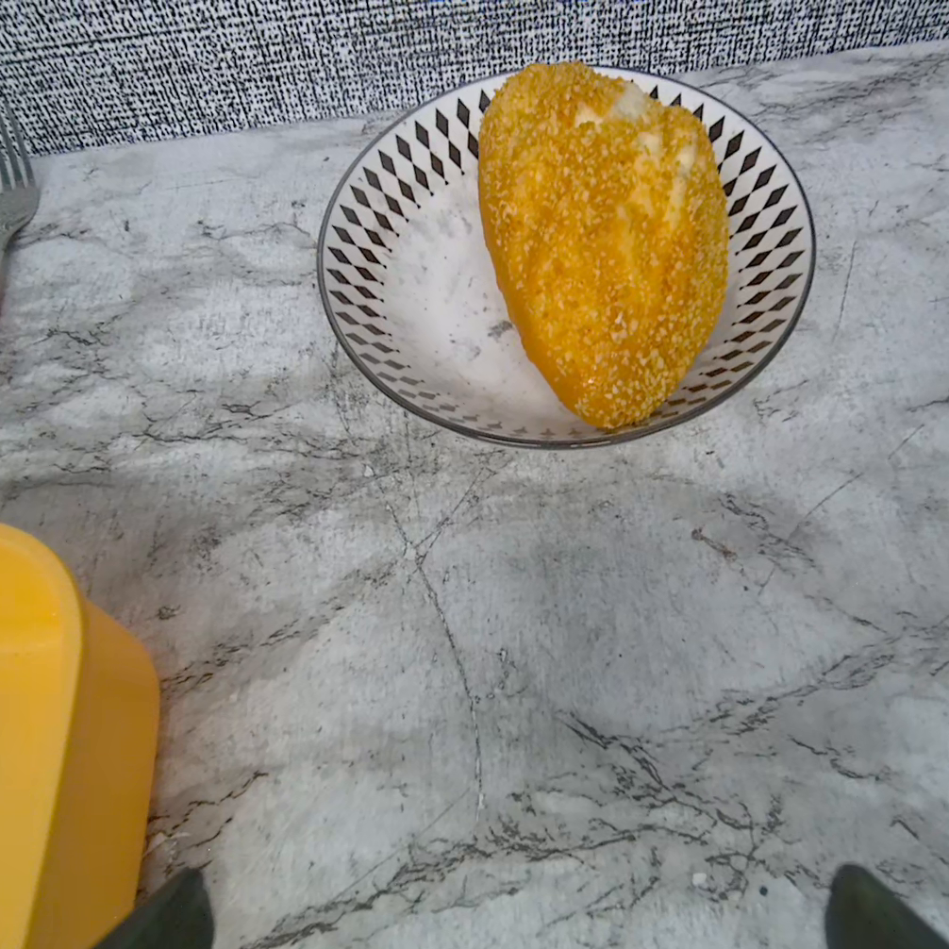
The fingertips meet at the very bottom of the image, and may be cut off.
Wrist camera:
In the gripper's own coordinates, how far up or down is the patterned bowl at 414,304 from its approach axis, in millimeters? Up: 51 millimeters
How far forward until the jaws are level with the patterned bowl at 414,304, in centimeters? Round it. 25 centimeters
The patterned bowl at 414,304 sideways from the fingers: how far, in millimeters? Left: 52 millimeters
